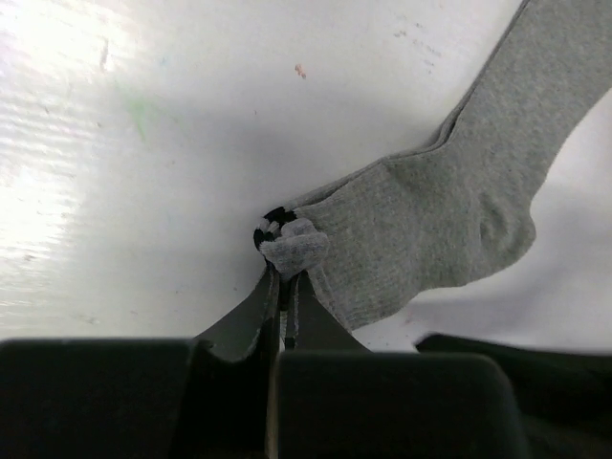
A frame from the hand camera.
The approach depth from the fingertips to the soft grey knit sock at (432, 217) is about 50 mm.
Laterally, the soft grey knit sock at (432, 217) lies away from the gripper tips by 72 mm to the right.
